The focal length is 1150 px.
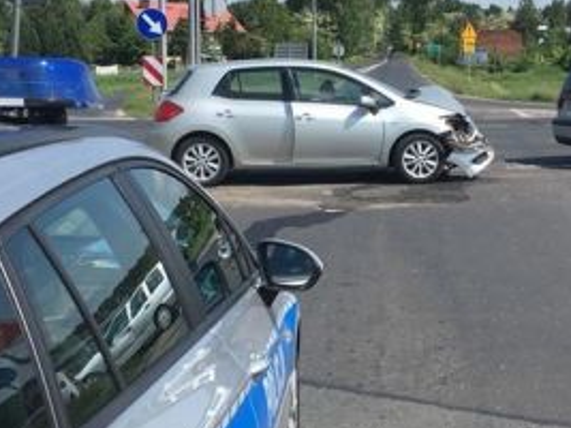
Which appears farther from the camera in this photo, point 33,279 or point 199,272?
point 199,272

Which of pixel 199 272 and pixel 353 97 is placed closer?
pixel 199 272

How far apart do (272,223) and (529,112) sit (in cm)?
2422

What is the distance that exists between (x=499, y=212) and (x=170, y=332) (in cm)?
950

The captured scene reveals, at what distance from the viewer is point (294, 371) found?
421 cm

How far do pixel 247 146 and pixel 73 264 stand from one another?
12360 millimetres

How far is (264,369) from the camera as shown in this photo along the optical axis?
342 centimetres

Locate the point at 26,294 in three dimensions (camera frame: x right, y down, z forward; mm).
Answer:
(-435, 136, 2013)

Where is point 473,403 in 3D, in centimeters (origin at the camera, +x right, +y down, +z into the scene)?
(90, 91, 548)

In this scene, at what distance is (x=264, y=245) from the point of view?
4.12 m

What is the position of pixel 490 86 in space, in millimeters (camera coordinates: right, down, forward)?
(11266, -7001, 62598)

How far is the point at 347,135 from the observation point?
1462cm

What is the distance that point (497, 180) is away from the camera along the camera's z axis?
14.9 metres

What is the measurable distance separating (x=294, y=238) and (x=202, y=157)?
14.1 feet

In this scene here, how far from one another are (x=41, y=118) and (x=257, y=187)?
11081 mm

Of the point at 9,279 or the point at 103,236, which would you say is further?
the point at 103,236

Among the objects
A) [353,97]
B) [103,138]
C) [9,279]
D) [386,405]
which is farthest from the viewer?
[353,97]

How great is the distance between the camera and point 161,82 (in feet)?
87.9

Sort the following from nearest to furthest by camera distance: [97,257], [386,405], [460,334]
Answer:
1. [97,257]
2. [386,405]
3. [460,334]

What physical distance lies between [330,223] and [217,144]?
11.8 ft

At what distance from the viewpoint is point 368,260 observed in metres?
9.38

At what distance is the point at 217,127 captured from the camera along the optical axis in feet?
47.9

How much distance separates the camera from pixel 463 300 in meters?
7.74
